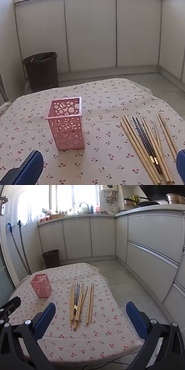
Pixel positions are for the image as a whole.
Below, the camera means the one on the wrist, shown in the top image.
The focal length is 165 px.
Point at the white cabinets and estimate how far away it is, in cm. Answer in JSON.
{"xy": [92, 31], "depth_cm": 120.6}
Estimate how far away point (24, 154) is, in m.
0.353
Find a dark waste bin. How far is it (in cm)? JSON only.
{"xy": [41, 70], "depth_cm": 100.1}
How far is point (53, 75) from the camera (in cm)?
109.2
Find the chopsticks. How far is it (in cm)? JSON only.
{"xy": [149, 153], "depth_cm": 35.4}
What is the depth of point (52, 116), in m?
0.352
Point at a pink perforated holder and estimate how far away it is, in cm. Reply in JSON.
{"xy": [66, 125], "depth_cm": 33.4}
